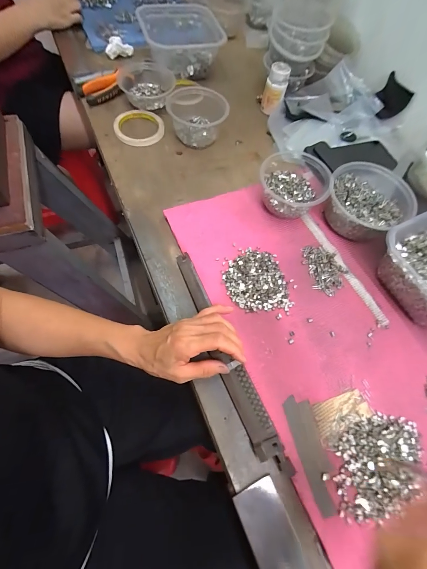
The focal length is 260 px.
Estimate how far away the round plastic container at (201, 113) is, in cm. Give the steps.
Endpoints: (165, 108), (229, 108)
Real span ≈ 12.8 cm
Span in pixels = 229 - 165 = 64 px
Depth = focal length × real span / span in pixels = 260 × 12.8 / 64 = 52.0 cm
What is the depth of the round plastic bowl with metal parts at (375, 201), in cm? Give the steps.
Endpoints: (323, 208), (417, 208)
Real span ≈ 16.1 cm
Span in pixels = 417 - 323 = 94 px
Depth = focal length × real span / span in pixels = 260 × 16.1 / 94 = 44.5 cm
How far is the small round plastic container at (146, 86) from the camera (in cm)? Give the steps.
Endpoints: (117, 82), (175, 82)
Real span ≈ 12.5 cm
Span in pixels = 175 - 117 = 58 px
Depth = focal length × real span / span in pixels = 260 × 12.5 / 58 = 56.0 cm
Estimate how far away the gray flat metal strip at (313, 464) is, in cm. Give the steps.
Endpoints: (292, 395), (332, 517)
Real span ≈ 15.3 cm
Span in pixels = √((332 - 292)² + (517 - 395)²) = 128 px
Depth = focal length × real span / span in pixels = 260 × 15.3 / 128 = 31.1 cm
